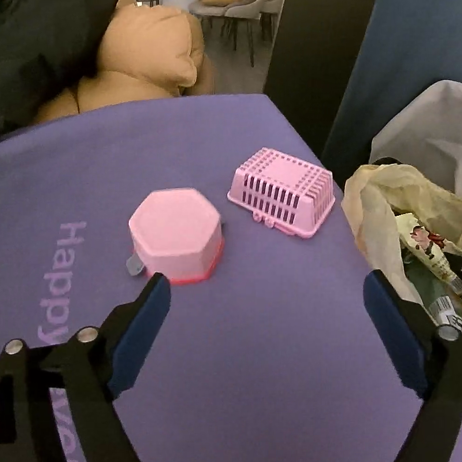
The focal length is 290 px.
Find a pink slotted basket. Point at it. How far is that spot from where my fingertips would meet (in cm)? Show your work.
Where the fingertips would meet: pixel (264, 278), depth ≈ 13.1 cm
Pink slotted basket: pixel (287, 193), depth ≈ 21.4 cm
Forward = object depth − fingertip depth = 21.4 − 13.1 = 8.3 cm
Right of the fingertips ≈ 1.7 cm
Down from the fingertips ≈ -4.3 cm
Total distance = √(forward² + right² + down²) = √(8.3² + 1.7² + (-4.3)²) = 9.5 cm
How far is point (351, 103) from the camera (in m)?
0.406
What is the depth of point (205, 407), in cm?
13.1
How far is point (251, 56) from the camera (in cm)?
219.7
